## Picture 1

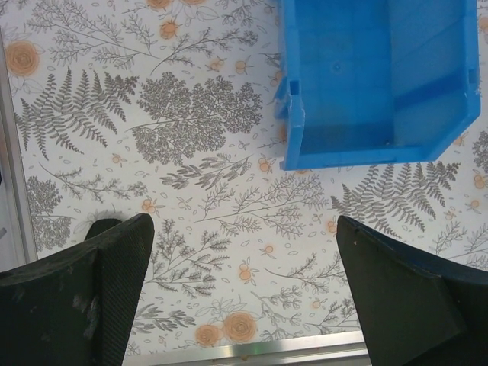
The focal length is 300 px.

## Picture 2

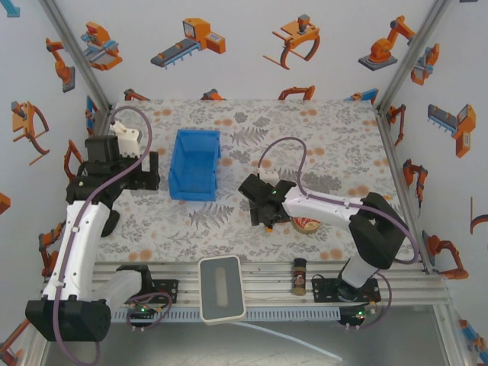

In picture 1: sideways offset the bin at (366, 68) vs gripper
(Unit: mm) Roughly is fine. right by 141 mm
